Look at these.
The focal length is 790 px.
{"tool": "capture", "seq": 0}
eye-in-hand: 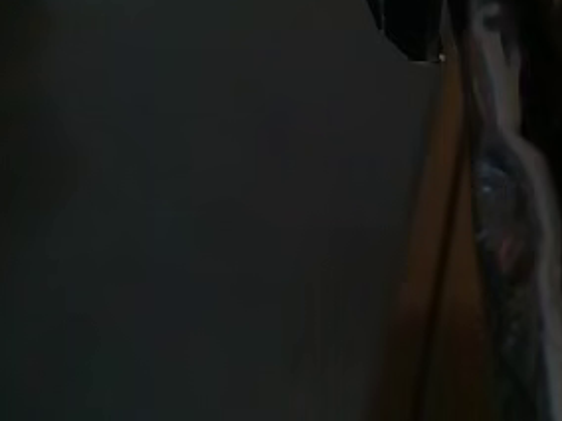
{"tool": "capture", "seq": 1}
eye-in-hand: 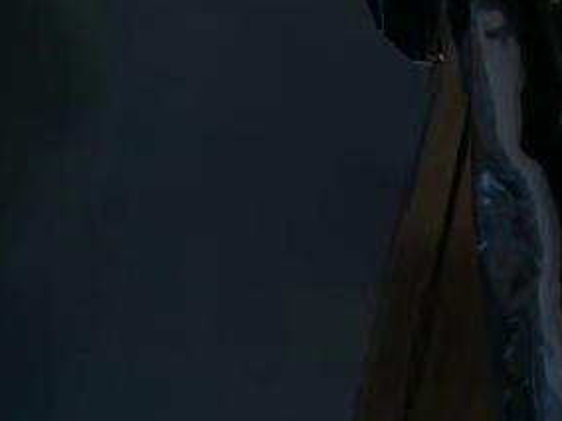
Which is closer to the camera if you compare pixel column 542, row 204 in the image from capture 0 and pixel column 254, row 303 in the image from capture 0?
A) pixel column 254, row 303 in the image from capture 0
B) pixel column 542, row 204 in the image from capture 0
B
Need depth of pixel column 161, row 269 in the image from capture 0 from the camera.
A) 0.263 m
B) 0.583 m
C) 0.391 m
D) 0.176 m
C
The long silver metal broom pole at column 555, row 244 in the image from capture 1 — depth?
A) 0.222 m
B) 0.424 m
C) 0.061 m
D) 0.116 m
C
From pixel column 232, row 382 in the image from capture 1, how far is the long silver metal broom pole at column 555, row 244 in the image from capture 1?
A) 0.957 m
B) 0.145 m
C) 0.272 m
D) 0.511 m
C
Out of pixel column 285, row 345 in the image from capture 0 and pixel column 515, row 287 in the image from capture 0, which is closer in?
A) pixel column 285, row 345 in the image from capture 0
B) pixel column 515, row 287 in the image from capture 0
B
